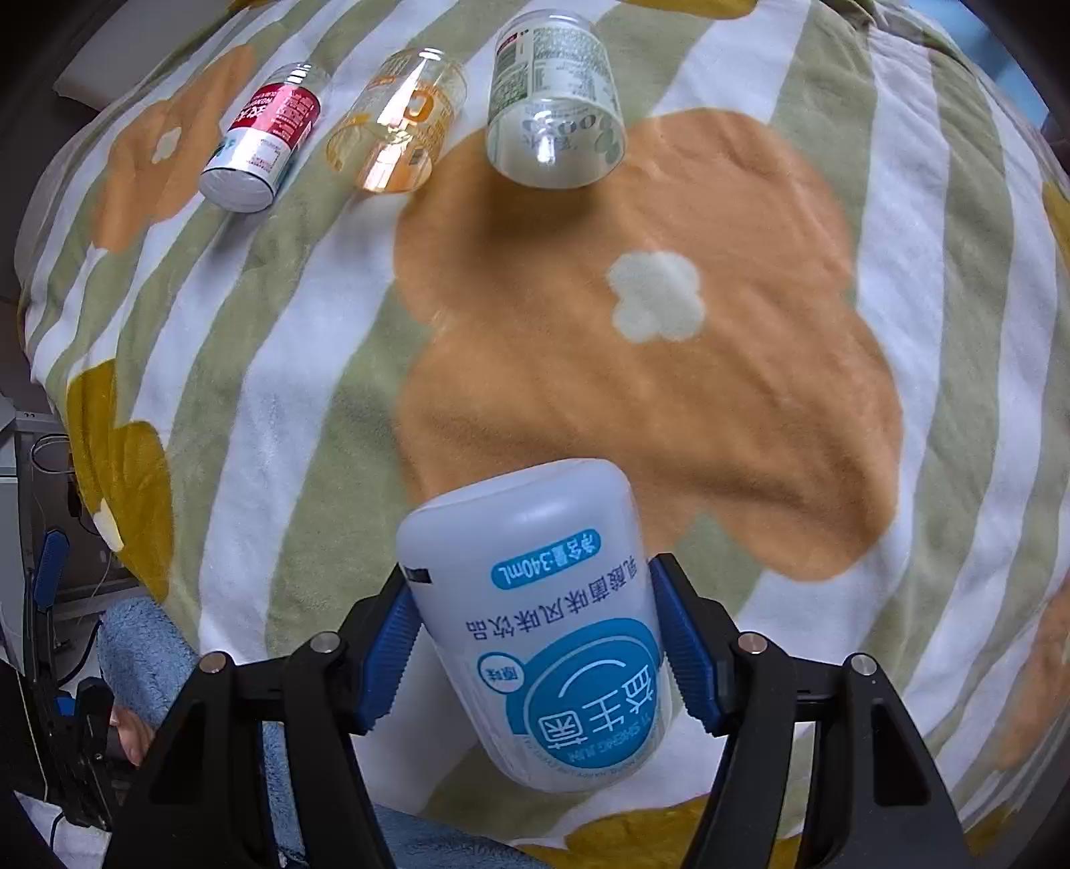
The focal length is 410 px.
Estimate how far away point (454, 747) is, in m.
0.197
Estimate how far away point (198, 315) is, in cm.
23.4
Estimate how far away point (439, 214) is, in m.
0.204
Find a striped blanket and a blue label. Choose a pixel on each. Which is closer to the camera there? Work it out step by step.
Striped blanket: pixel (804, 315), depth ≈ 16.5 cm
Blue label: pixel (559, 556), depth ≈ 8.1 cm
Comparison: 8.1 < 16.5
Closer to the camera: blue label
